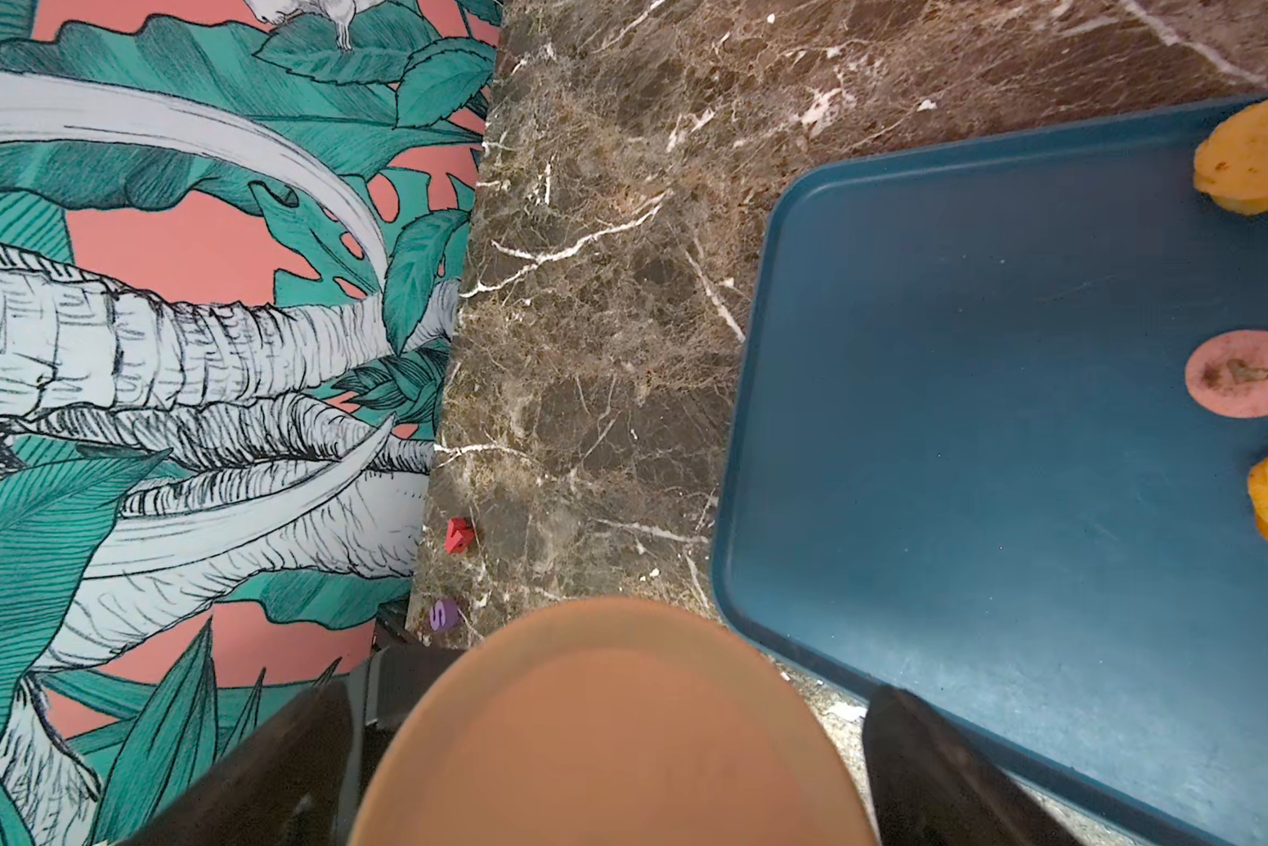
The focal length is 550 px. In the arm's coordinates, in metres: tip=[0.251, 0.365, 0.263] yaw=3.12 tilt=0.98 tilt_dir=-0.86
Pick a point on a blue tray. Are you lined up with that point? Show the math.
Blue tray: at (985, 524)
Where the gripper would land, going straight down: (962, 587)
Error right in the picture ≈ 0.012 m
Error up in the picture ≈ 0.027 m
Picture right, in the arm's axes = (cos(yaw), sin(yaw)) = (cos(3.12), sin(3.12)) = (-1.000, 0.022)
Picture up, in the arm's axes = (-sin(yaw), cos(yaw)) = (-0.022, -1.000)
Move = error right × picture right + error up × picture up = 0.012 × (-1.000, 0.022) + 0.027 × (-0.022, -1.000) = (-0.013, -0.027) m
Target = tip + move = (0.251, 0.365) + (-0.013, -0.027) = (0.238, 0.338) m
Length of the move = √((-0.013)² + (-0.027)²) = 0.030 m
Lined up (within 0.02 m)? 0.030 ≥ 0.02, so no
